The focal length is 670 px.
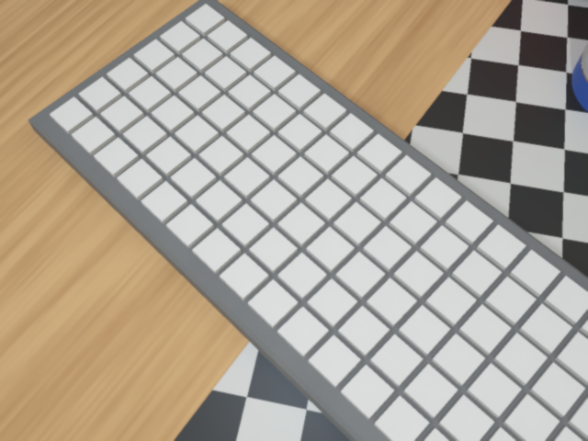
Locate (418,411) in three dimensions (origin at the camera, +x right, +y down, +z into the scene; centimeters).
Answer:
(5.2, 8.0, 28.1)

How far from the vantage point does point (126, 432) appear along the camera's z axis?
292 mm

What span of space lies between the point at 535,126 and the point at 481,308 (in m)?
0.123

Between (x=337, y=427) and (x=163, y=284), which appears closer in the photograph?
(x=337, y=427)

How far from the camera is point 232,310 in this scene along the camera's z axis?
0.303 metres

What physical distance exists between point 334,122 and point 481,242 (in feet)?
0.322

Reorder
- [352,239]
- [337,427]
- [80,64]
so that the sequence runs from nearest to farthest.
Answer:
[337,427] < [352,239] < [80,64]

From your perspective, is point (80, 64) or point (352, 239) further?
point (80, 64)

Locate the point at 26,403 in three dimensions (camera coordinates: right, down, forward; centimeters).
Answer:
(-12.0, 8.2, 29.8)

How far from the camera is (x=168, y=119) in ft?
1.149

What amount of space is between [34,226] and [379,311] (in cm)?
18.0

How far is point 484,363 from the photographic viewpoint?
0.952ft

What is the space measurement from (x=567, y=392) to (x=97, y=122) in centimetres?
26.0

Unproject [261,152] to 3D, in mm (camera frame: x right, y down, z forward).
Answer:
(-17, -34, 340)

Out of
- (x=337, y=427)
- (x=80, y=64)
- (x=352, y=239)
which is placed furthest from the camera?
(x=80, y=64)

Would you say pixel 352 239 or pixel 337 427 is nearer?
pixel 337 427

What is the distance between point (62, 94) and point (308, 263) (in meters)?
0.180

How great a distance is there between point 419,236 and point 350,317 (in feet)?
0.170

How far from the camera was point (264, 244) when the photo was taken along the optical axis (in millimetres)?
315

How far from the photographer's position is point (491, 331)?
29.4 centimetres

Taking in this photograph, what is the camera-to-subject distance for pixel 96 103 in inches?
14.01

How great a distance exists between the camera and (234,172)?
1.097ft

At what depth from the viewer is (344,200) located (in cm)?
32.6
